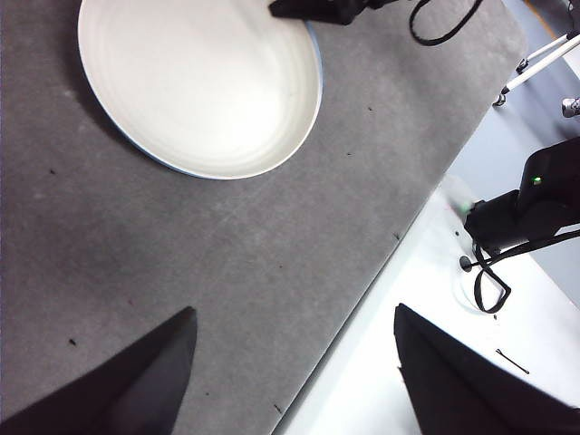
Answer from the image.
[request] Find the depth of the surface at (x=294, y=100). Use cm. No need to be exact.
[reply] Looks like 42 centimeters.
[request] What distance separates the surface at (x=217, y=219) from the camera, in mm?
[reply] Close to 352 millimeters.
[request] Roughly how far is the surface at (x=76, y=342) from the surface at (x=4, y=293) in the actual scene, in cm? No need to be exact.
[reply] roughly 5 centimeters
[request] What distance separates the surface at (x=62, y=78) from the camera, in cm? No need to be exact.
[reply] The depth is 33 centimeters.
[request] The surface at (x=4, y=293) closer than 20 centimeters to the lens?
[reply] nope
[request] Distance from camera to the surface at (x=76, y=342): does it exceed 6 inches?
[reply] yep
